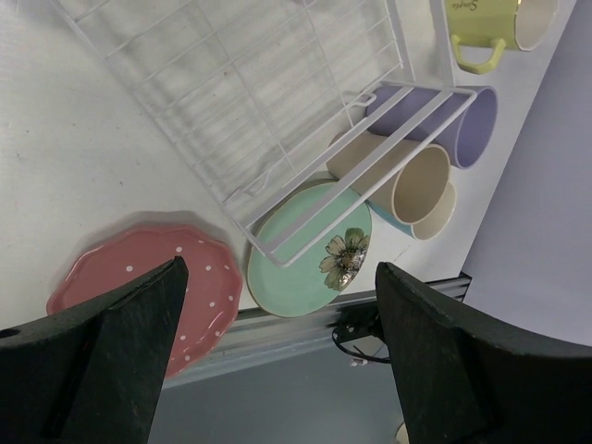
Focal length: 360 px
Which side edge of the frame is the yellow cup seen at x=498, y=25 farthest from: left or right?
Answer:
Left
Should a stitched panorama frame go on the left or right edge to reveal more space on the side of the gripper opposite the yellow cup seen at x=498, y=25?
Answer:
Left
